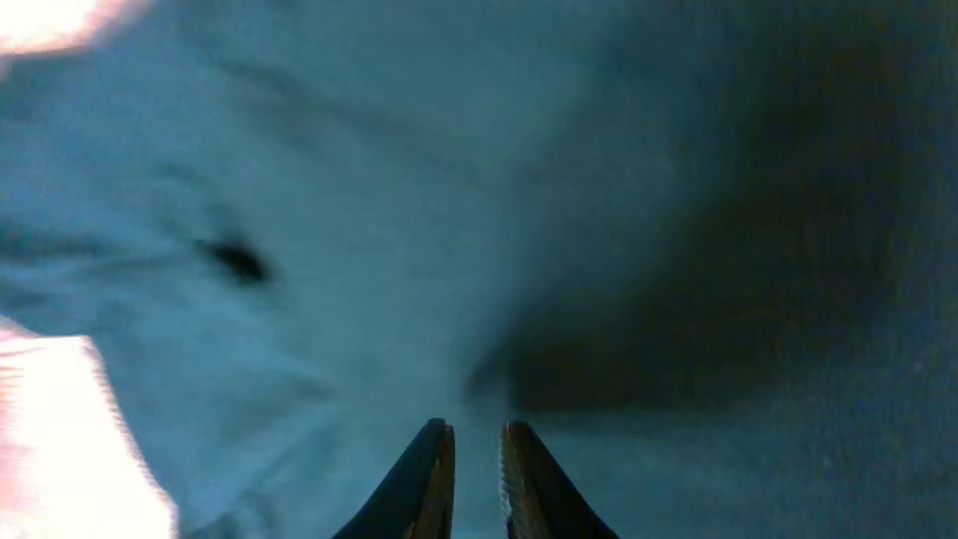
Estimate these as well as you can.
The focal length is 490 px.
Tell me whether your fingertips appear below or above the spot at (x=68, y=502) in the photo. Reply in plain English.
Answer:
The fingertips appear above the spot at (x=68, y=502) in the photo.
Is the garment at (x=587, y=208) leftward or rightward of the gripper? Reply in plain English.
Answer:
Right, as far as I can tell.
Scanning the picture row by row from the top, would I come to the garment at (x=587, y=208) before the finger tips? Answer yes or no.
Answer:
Yes.
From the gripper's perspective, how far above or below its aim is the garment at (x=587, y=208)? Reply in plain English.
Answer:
The garment at (x=587, y=208) is 1.6 in up.
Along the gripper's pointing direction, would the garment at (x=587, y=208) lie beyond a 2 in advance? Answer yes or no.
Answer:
no
